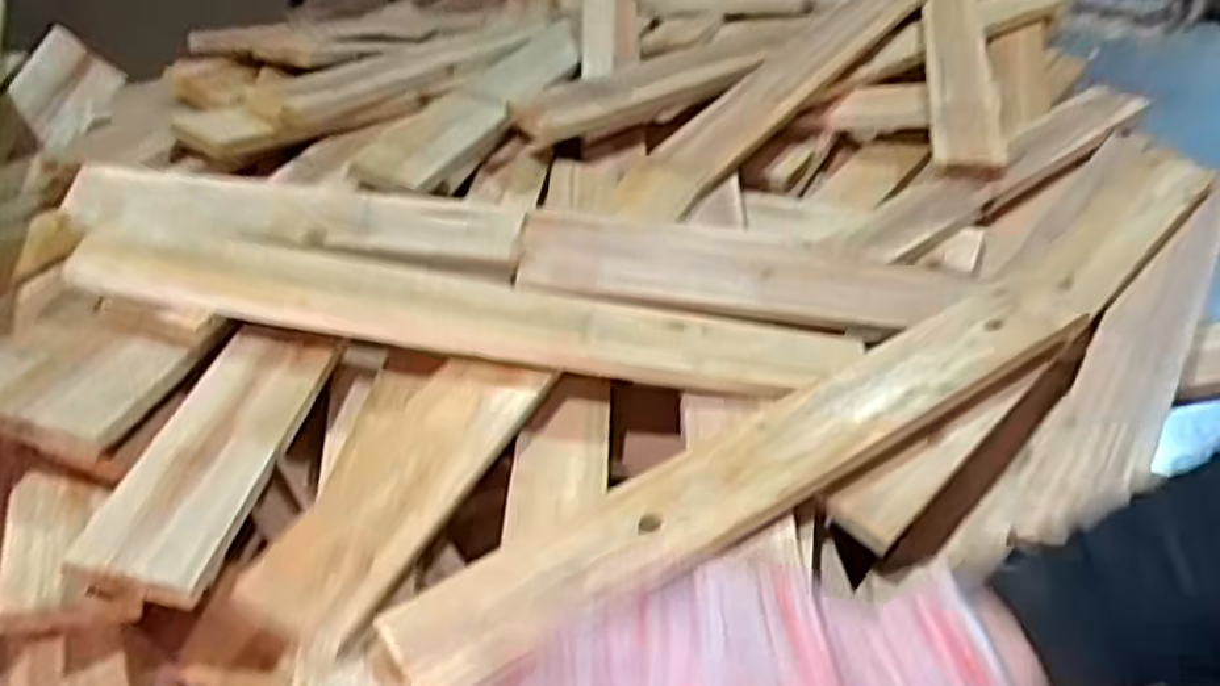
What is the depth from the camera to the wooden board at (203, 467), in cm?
49.2
